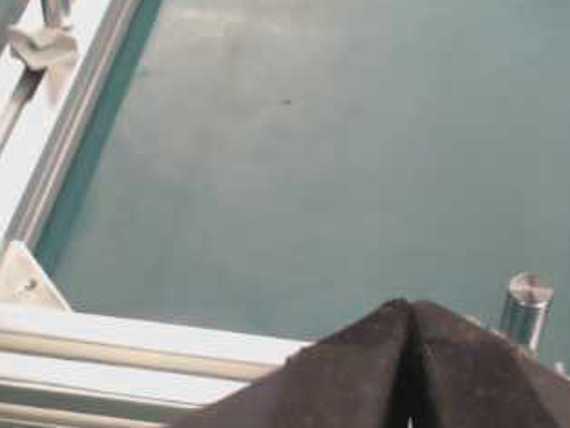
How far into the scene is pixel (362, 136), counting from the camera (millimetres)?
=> 466 millimetres
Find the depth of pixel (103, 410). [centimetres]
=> 34.9 centimetres
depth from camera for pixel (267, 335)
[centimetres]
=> 39.3 centimetres
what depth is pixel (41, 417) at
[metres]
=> 0.354 metres
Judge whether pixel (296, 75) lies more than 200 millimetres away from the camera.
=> yes
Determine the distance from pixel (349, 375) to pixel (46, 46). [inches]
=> 14.0 inches
